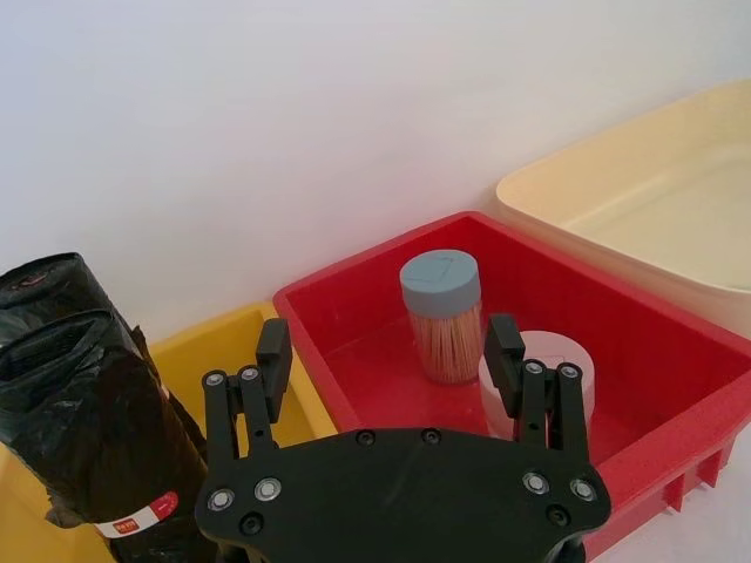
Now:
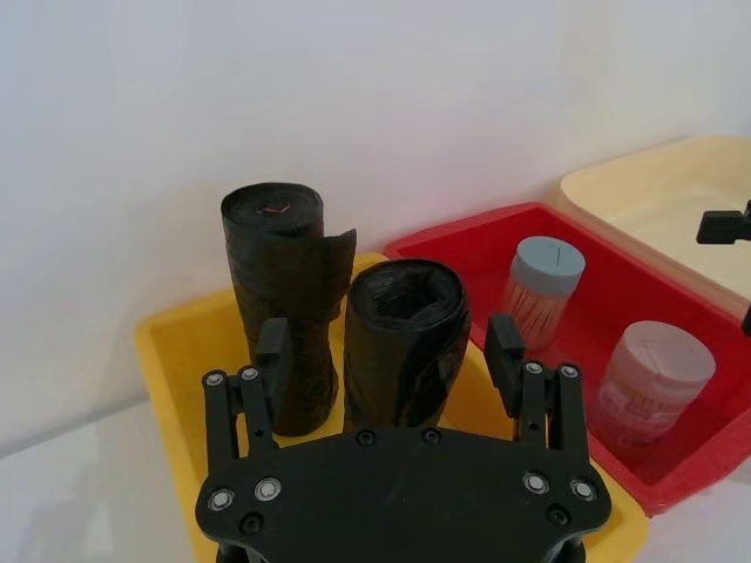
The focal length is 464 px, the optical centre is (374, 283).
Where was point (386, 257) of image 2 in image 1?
[274, 306]
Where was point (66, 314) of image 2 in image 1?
out of view
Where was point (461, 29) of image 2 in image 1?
[278, 61]
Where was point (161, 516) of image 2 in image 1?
out of view
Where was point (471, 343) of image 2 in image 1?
[314, 385]
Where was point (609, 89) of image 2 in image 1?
[525, 72]
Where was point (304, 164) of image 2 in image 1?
[141, 230]
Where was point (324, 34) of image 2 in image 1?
[108, 106]
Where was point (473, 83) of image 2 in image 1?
[322, 109]
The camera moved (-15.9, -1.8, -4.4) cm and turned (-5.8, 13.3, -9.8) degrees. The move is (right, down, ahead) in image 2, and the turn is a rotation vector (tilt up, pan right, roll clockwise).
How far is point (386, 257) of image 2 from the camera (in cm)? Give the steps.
Match in image 1: (274, 306)
Lens distortion: small
Without the rotation = (274, 306) rotated by (5.8, -13.3, 9.8) degrees = (155, 230)
Disparity in x = 155 - 386 = -231 px
Pixels from centre = 155 - 374 = -219 px
Depth = (focal length * move right - pixels from centre * move ahead) / disparity = (464 * (-15.9) - (-219) * (-4.4)) / (-231) = (-7377.6 - 963.6) / (-231) = -8341.2 / (-231) = 36.1 cm
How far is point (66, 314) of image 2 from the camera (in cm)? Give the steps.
Match in image 1: out of view, so can't triangulate
Depth ~ 26.6 cm
